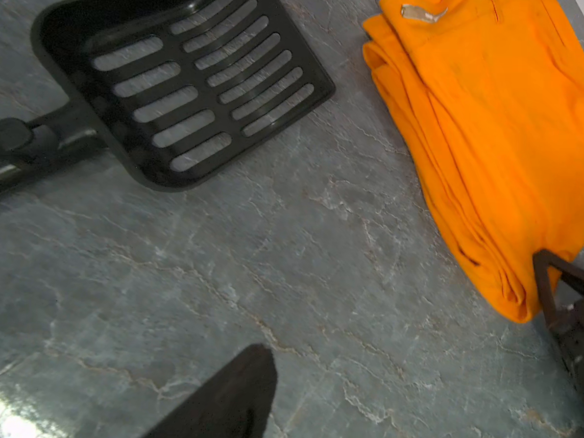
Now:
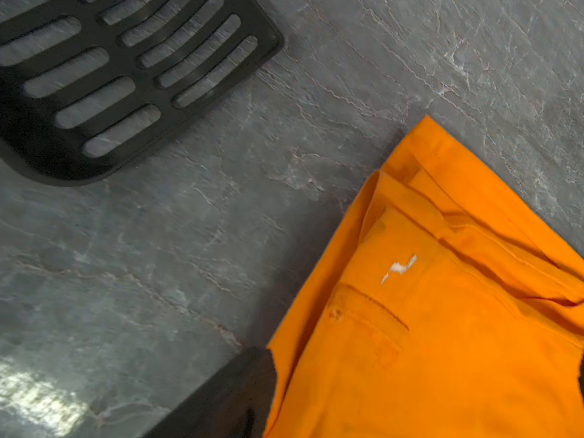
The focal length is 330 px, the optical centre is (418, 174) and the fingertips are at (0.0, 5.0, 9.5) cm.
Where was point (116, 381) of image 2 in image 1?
[175, 361]
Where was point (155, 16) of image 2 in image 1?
[234, 65]
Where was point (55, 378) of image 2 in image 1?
[129, 353]
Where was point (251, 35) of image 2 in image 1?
[309, 83]
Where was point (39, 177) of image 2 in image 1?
[147, 182]
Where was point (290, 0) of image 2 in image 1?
[335, 56]
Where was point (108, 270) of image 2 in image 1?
[178, 264]
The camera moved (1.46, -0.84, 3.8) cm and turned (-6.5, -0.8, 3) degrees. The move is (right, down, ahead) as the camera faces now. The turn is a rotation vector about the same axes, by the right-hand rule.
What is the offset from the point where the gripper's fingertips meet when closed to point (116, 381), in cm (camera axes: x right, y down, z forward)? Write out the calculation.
In image 1: (175, 361)
Lens distortion: small
Corrected for the turn = (175, 361) rotated by (6.5, 0.8, -3) degrees = (204, 324)
Parallax in x = 204 − 116 = 88 px
Pixels from centre = 204 − 418 = -214 px
Depth = (focal length × move right − pixels from centre × move ahead) / parallax = (330 × 1.46 − (-214) × 3.8) / 88 = (481.8 − (-813.2)) / 88 = 1295 / 88 = 14.7 cm
Right of the camera ≈ -13.6 cm
Down from the camera ≈ 8.7 cm
From the fingertips = (right, down, depth) − fingertips = (-13.6, 8.7, 14.7) − (0.0, 5.0, 9.5) = (-13.6, 3.7, 5.2) cm
Is that point where the fingertips would close? no
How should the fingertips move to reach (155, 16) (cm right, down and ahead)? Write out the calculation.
In image 1: (234, 65)
Lens distortion: small
Corrected for the turn = (234, 65) rotated by (6.5, 0.8, -3) degrees = (225, 33)
Parallax in x = 225 − 155 = 70 px
Pixels from centre = 225 − 418 = -193 px
Depth = (focal length × move right − pixels from centre × move ahead) / parallax = (330 × 1.46 − (-193) × 3.8) / 70 = (481.8 − (-733.4)) / 70 = 1215.2 / 70 = 17.4 cm
Right of the camera ≈ -14.0 cm
Down from the camera ≈ -7.8 cm
From the fingertips = (right, down, depth) − fingertips = (-14.0, -7.8, 17.4) − (0.0, 5.0, 9.5) = (-14.0, -12.8, 7.9) cm
Is that point where the fingertips would close? no
